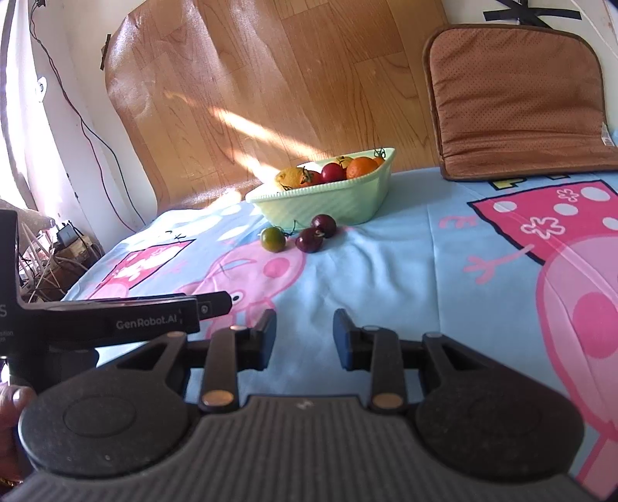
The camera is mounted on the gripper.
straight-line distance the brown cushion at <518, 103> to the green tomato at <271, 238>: 457 mm
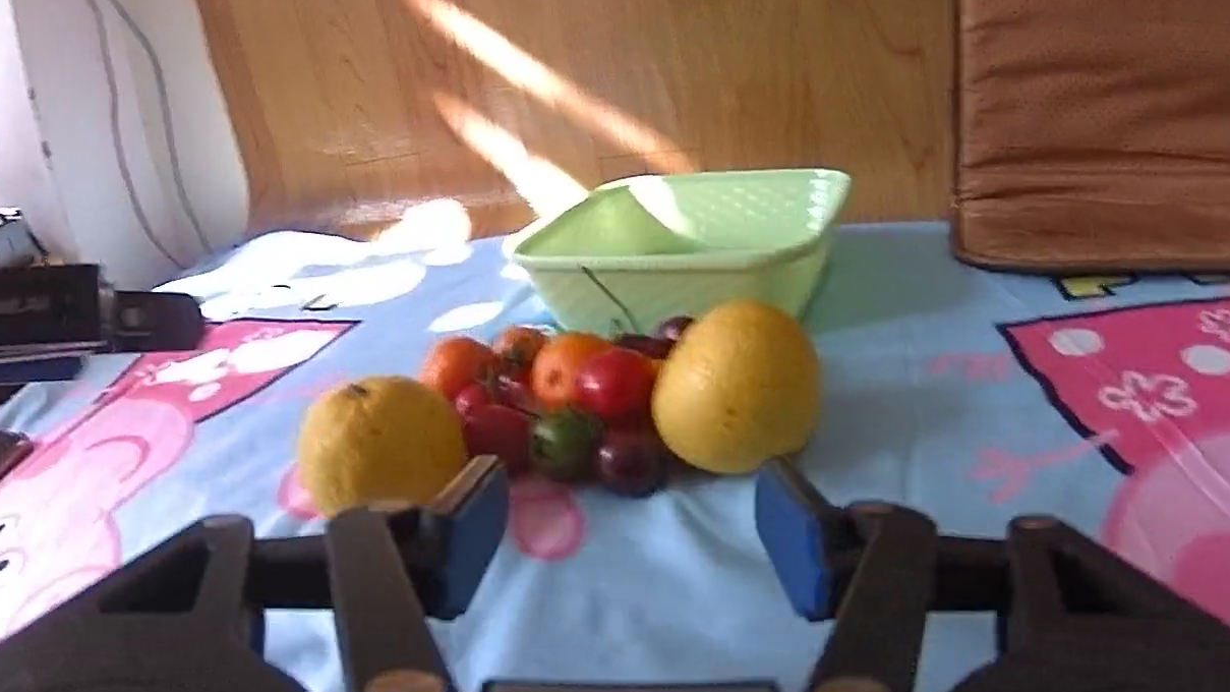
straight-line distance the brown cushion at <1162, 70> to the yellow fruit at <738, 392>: 434 mm
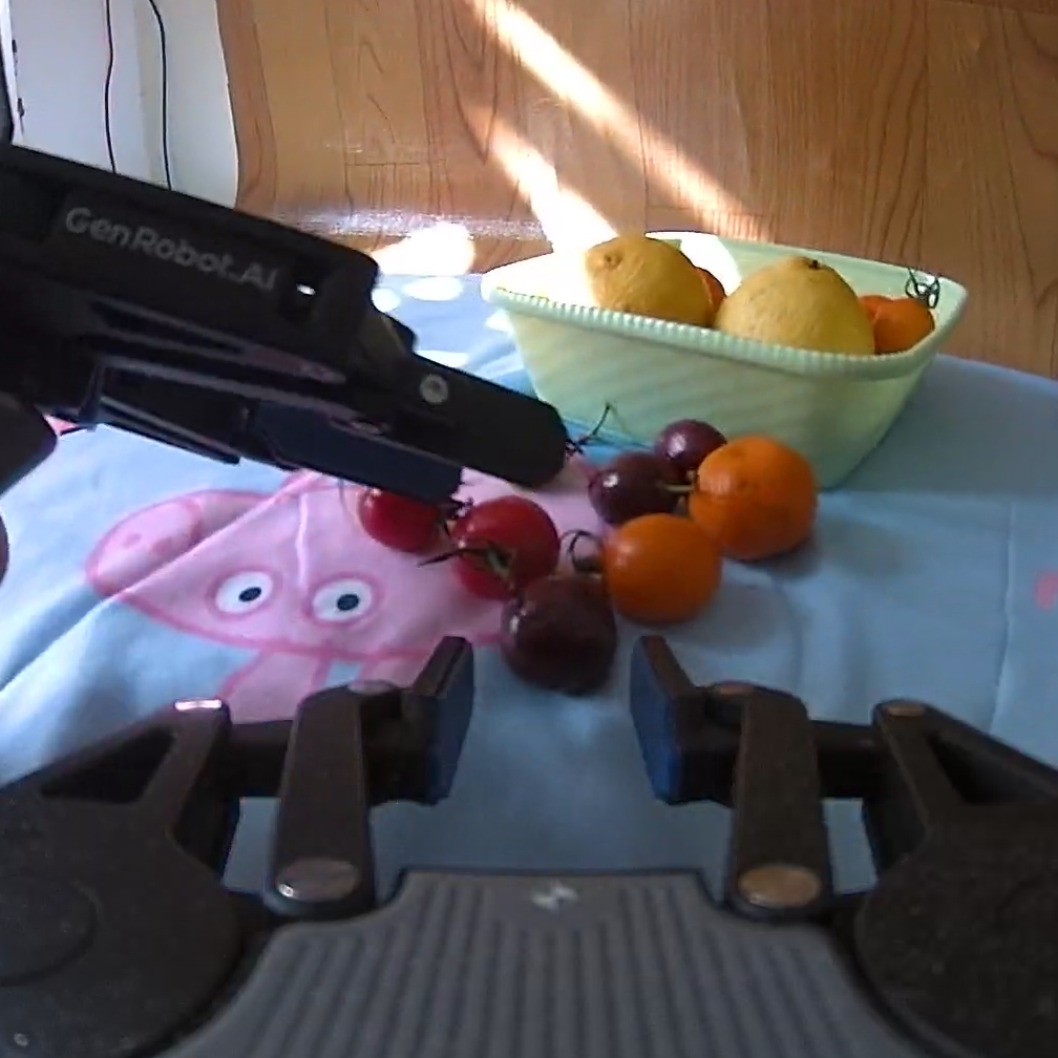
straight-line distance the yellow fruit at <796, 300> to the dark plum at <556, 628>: 169 mm
